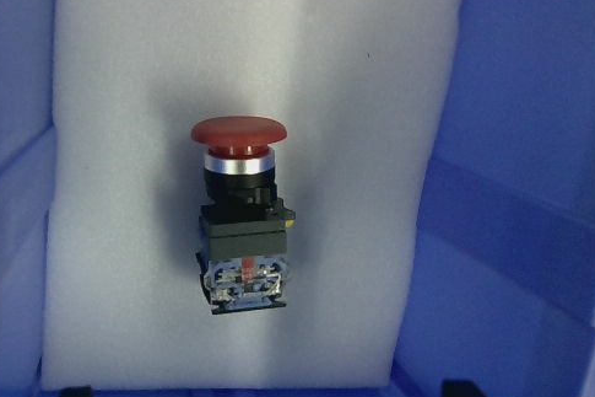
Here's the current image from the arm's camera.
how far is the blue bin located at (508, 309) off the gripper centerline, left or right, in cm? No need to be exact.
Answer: right by 10 centimetres
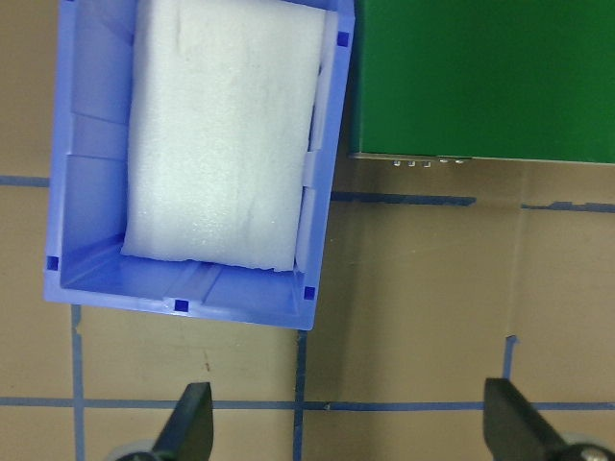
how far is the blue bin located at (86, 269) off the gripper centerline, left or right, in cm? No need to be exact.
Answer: left by 20 centimetres
